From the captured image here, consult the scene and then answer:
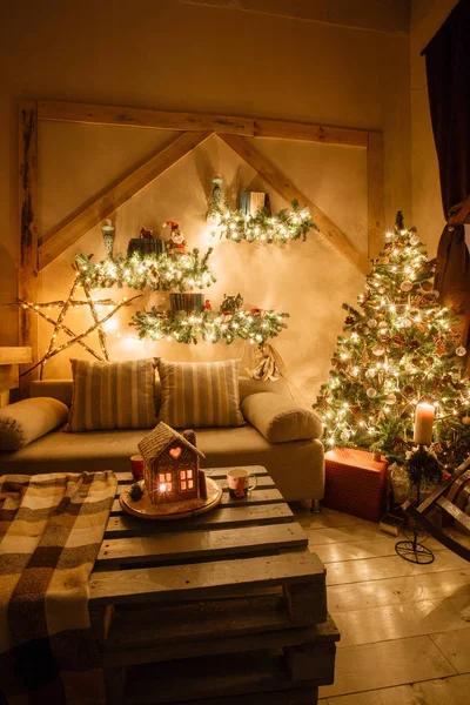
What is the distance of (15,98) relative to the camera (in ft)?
10.5

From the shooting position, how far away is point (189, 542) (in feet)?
4.46

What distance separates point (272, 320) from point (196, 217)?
104cm

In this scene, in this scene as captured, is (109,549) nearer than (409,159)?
Yes

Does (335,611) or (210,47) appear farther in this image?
(210,47)

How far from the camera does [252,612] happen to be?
1.28 metres

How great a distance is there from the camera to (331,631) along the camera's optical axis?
1.22 metres

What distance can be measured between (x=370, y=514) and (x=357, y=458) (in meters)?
0.33

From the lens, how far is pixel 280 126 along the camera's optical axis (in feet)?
11.6

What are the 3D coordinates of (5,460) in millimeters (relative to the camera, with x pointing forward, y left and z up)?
(2240, 1216, -569)

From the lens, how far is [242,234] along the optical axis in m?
3.39

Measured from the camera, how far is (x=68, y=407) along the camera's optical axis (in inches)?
116

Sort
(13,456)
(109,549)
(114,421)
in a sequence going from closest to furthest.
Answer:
(109,549), (13,456), (114,421)

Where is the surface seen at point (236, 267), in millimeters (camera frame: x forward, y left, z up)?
(3486, -15, 702)

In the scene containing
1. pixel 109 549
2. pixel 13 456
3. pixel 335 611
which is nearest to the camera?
pixel 109 549

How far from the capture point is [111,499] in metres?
1.65

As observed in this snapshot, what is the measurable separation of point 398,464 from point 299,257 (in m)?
1.92

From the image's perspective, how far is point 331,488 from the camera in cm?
258

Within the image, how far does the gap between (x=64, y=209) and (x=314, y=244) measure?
2044 mm

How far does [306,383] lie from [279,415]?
1265mm

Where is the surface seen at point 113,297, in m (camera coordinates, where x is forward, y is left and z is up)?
(3.32, 0.95, 0.43)

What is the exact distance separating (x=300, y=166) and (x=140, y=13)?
5.65 feet

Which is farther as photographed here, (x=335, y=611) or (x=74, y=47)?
(x=74, y=47)
